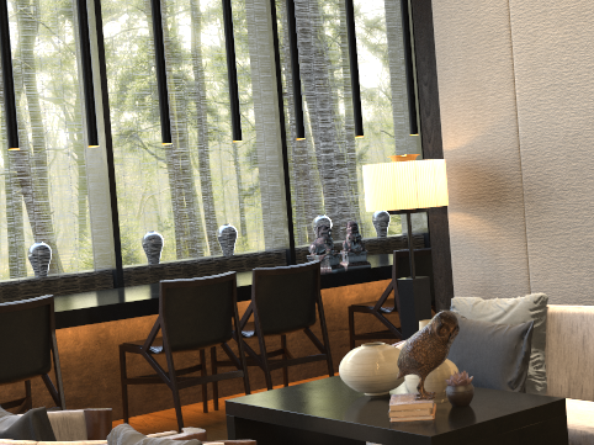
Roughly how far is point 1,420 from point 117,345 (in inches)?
125

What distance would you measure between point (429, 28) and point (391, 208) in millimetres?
937

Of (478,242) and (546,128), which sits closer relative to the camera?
(546,128)

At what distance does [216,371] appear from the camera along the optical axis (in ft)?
21.0

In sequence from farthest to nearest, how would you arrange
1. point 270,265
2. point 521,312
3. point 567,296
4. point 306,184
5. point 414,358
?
point 306,184
point 270,265
point 567,296
point 521,312
point 414,358

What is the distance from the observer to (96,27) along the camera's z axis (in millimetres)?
7691

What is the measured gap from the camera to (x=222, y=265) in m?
8.33

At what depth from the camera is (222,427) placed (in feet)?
19.4

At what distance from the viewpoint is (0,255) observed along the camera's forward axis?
7309 mm

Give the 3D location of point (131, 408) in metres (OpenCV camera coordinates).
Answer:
(-0.95, 1.08, 6.43)

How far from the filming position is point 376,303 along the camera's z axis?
680 centimetres

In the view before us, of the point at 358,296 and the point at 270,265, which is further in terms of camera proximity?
the point at 270,265

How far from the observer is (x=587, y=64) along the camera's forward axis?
4.35 metres

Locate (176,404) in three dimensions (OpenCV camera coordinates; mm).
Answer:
(-610, 934, 5661)

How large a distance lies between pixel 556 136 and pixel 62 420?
7.49ft

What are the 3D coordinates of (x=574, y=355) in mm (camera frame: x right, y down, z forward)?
(1071, 514, 4142)

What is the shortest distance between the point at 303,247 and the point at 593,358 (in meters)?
4.83

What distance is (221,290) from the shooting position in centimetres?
589

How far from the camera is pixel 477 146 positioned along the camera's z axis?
489cm

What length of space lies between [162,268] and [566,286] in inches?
160

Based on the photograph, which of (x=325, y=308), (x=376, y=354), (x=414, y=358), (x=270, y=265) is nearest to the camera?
(x=414, y=358)

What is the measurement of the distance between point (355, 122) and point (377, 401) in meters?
4.20

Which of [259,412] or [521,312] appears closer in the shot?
[259,412]
